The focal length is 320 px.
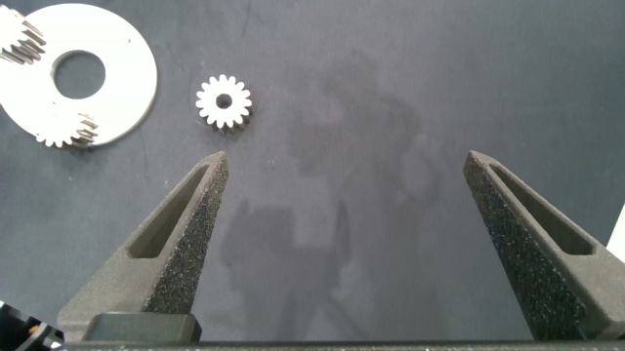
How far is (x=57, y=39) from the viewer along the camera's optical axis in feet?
0.984

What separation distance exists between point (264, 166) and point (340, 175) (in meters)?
0.080

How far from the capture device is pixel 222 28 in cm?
33.0

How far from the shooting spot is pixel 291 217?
0.327 meters

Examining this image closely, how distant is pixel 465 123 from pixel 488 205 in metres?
0.281

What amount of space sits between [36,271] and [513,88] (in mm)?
533

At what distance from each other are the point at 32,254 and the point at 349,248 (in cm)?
30.1

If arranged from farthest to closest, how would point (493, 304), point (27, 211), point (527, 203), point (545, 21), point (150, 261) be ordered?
point (545, 21)
point (493, 304)
point (27, 211)
point (527, 203)
point (150, 261)

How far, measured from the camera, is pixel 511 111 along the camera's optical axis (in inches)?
14.47

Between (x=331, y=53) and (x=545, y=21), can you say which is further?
(x=545, y=21)

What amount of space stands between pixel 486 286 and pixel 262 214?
0.850 ft

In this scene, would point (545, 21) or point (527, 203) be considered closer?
point (527, 203)

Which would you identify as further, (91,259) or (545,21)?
(545,21)

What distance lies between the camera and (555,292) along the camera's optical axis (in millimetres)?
76

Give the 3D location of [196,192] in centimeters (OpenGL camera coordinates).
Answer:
(-3.8, -0.5, -10.0)

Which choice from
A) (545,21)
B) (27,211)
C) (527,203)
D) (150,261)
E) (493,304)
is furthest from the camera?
(545,21)

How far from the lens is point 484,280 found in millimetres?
349

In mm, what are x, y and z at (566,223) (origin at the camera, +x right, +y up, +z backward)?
(70, -13, -88)

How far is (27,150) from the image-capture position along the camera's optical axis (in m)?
0.298

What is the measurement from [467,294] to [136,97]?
402 millimetres

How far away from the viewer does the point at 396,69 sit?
1.157 ft

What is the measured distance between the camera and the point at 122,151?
1.015 feet

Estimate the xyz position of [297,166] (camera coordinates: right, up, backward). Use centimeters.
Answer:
(-2.0, 1.0, -33.1)
